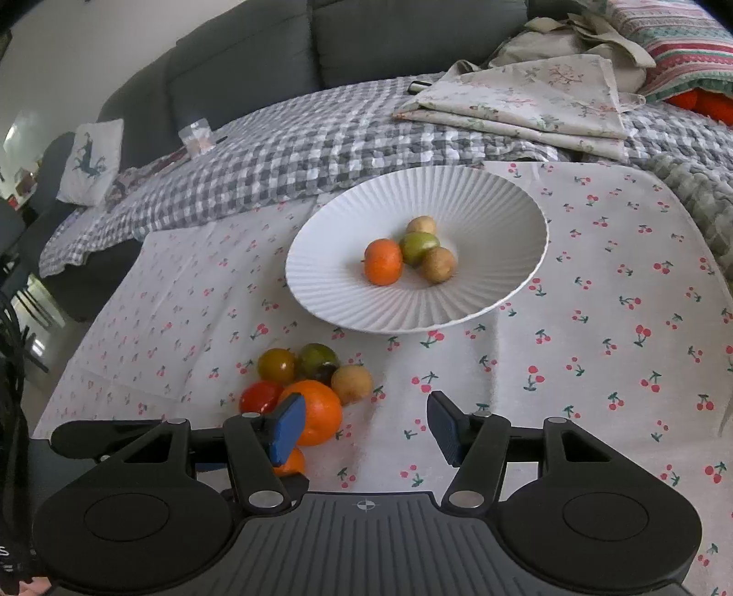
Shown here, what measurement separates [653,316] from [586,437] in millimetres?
181

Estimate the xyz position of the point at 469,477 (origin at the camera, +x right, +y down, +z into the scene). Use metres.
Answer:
(0.021, 0.033, 0.063)

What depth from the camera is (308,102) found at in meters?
0.697

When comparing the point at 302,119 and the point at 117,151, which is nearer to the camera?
the point at 302,119

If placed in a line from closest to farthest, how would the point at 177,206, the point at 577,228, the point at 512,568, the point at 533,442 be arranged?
1. the point at 512,568
2. the point at 533,442
3. the point at 577,228
4. the point at 177,206

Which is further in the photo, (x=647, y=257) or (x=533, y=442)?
(x=647, y=257)

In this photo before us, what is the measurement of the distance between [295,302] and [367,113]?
34.7 cm

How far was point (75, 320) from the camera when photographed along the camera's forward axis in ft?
3.966

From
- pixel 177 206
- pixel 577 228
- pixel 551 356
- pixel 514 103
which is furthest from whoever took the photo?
pixel 177 206

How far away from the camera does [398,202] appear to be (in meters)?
0.325

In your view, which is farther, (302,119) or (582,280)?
(302,119)

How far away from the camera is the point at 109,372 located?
33.3 centimetres

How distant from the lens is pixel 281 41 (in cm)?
71.7

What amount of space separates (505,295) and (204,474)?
24.2cm

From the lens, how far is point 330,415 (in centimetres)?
19.5

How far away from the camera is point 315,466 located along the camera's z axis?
19.7cm

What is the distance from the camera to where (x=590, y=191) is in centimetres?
27.3

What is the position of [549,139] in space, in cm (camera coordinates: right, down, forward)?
(20.9, -20.4, 31.6)

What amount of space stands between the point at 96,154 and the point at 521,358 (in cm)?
155.2

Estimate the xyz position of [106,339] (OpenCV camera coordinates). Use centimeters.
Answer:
(-37.6, 3.2, 38.6)

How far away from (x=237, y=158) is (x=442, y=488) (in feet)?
1.752

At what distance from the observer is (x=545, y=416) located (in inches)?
6.87

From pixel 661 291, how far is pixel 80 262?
1.168 metres
